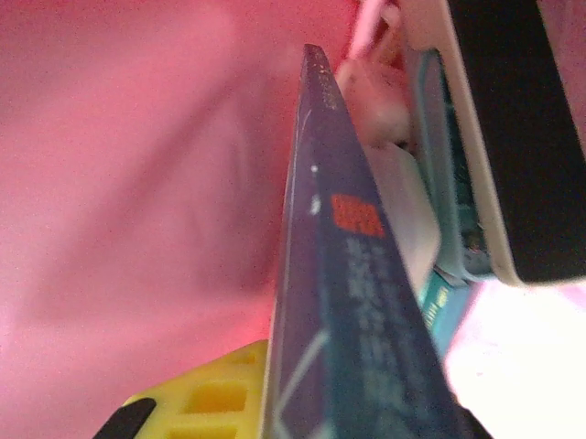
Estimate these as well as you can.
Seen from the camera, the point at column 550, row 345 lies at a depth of 190 millimeters.
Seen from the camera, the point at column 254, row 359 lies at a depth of 78 millimeters.
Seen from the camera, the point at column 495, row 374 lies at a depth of 225 millimeters.
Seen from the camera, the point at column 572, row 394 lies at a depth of 182 millimeters.
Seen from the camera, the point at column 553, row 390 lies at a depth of 191 millimeters.
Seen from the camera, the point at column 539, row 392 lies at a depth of 199 millimeters.
